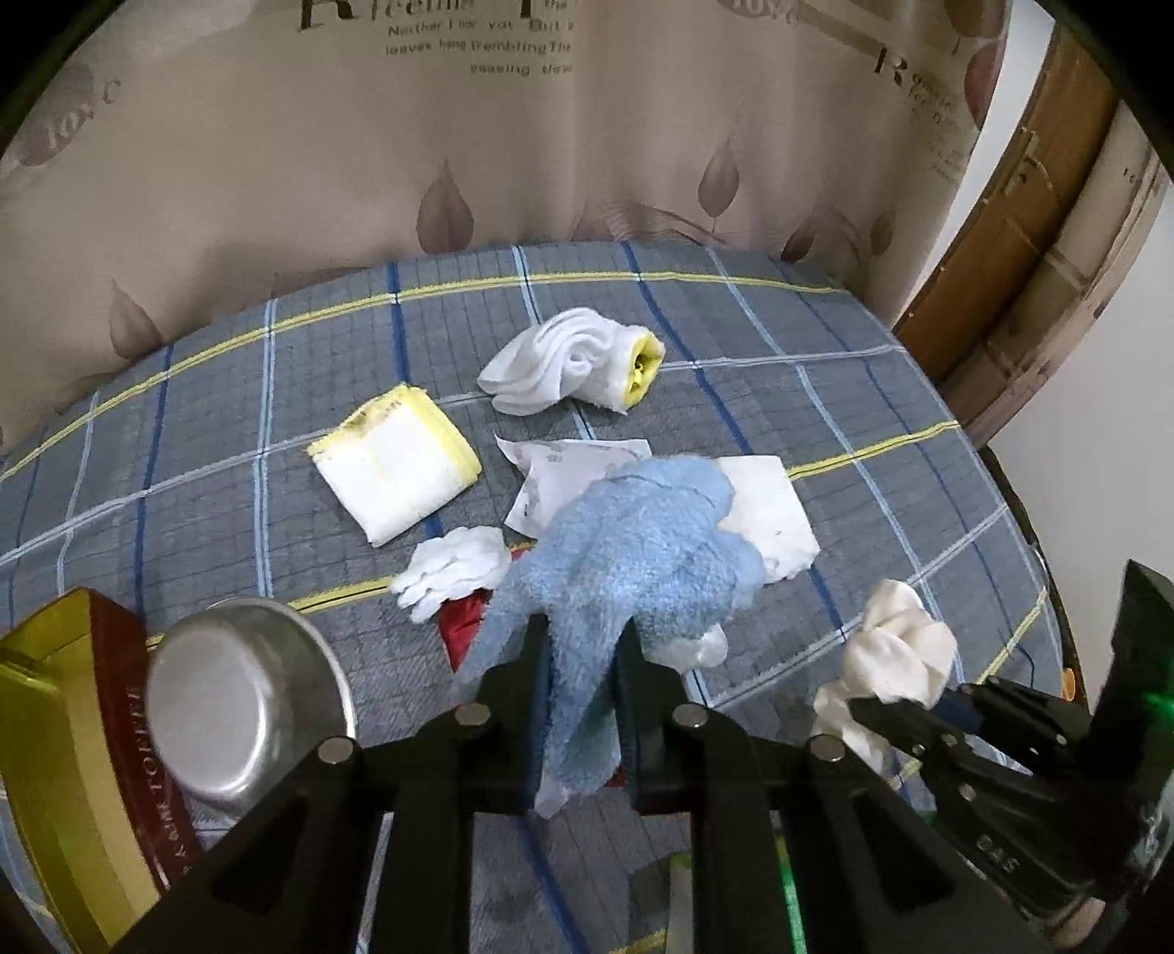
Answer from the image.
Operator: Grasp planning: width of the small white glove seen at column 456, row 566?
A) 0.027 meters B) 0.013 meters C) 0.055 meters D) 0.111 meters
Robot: A
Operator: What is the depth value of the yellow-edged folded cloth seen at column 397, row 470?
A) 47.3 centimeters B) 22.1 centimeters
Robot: B
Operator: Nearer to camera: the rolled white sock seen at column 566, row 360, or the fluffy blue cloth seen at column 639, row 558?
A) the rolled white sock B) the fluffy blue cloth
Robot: B
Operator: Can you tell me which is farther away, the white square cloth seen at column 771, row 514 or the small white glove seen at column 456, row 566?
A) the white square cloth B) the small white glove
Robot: A
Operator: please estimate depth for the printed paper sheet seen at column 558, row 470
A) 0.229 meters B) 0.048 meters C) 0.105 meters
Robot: A
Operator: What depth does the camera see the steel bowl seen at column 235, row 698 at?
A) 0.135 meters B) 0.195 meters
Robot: A
